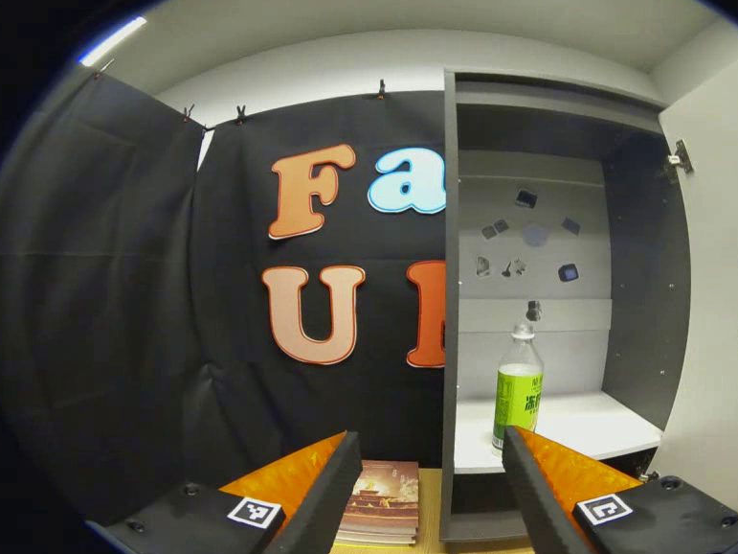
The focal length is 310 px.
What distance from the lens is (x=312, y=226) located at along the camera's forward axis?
887 mm

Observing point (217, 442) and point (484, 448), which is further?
point (217, 442)

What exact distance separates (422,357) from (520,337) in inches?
17.02

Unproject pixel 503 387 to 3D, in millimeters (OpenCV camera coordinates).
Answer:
(171, 165, 347)

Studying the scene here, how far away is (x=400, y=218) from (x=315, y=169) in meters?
0.34

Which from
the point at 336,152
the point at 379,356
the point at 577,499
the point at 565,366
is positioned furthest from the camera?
the point at 336,152

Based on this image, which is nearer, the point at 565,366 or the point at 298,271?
the point at 565,366

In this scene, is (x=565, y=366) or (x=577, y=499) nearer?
(x=577, y=499)

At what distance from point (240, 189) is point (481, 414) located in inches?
41.45

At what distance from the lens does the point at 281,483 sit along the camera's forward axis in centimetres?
9.3

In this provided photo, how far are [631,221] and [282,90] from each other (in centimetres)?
135.0

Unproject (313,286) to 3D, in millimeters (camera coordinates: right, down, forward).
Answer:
(-160, 28, 865)

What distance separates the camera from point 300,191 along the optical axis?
912 millimetres

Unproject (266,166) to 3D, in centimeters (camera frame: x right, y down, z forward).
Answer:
(-37.2, -43.4, 96.6)

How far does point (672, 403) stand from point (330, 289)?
840mm

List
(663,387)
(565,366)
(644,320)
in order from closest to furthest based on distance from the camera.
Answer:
(663,387) < (644,320) < (565,366)

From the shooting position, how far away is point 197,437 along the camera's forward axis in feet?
2.42

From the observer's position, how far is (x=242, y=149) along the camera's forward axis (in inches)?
39.69

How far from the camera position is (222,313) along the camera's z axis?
0.95 meters

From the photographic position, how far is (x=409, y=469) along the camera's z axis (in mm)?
582

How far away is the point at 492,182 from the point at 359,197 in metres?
0.39

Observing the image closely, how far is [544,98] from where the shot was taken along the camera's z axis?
0.33 meters

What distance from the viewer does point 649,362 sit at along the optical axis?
0.34 m
